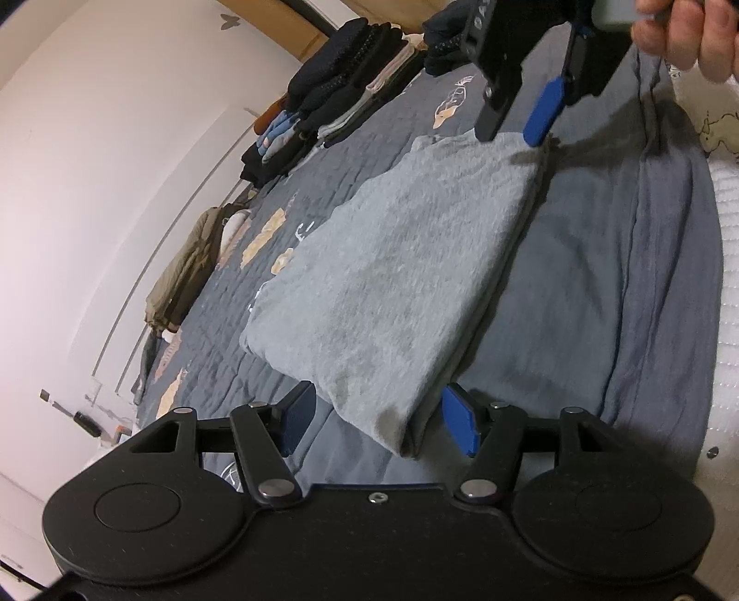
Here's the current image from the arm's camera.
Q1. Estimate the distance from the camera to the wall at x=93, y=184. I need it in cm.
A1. Approximately 132.9 cm.

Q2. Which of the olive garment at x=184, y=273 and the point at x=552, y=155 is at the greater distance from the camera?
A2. The olive garment at x=184, y=273.

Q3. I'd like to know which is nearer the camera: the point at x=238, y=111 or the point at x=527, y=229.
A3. The point at x=527, y=229.

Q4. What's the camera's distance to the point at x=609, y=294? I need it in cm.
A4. Approximately 14.1 cm.

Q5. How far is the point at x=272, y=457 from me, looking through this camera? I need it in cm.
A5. Approximately 7.3 cm.

